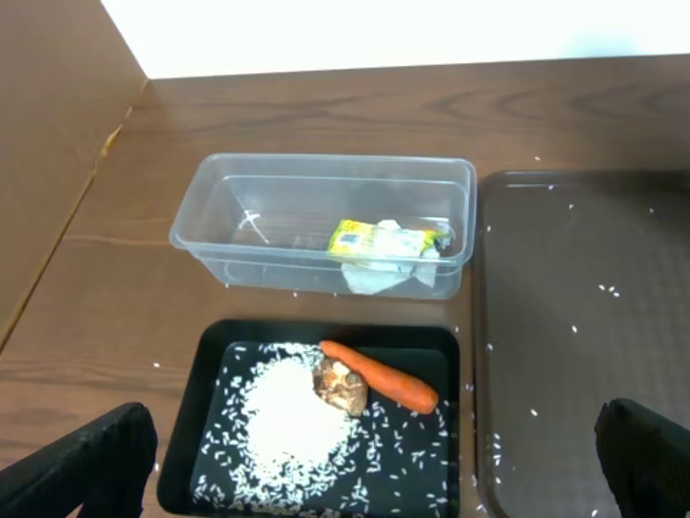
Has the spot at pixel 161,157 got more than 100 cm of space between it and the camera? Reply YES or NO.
NO
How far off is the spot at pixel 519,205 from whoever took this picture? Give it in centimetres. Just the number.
56
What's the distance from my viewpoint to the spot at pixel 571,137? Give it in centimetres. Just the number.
61
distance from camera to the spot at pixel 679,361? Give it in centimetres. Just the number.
43
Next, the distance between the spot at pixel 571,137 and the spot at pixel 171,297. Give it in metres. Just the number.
0.56
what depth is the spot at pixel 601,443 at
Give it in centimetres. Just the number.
9
